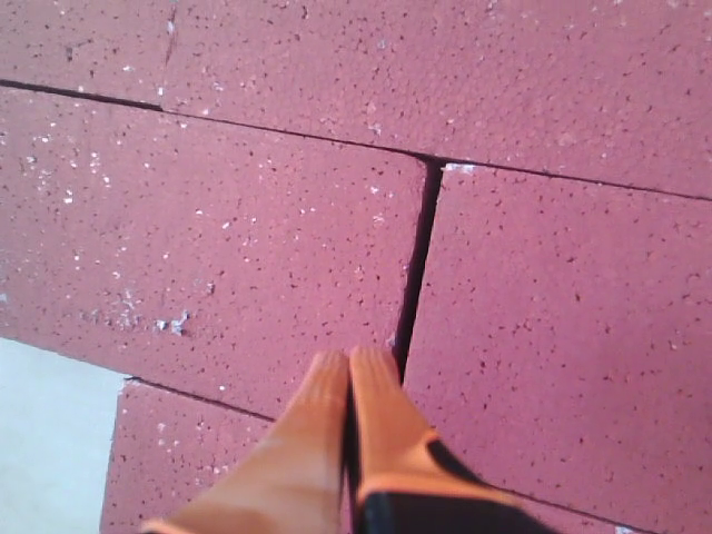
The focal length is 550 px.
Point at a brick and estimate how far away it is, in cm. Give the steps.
Position in the image: (560, 367)
Edges: (551, 500), (598, 186)
Apparent size = √((598 − 551)² + (500 − 186)²) = 317 px
Real size ≈ 11.9 cm
Depth = focal length × real size ÷ apparent size = 550 × 11.9 ÷ 317 = 20.6 cm
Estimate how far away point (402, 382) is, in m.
0.22
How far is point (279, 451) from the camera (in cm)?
7.7
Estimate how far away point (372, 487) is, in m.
0.07
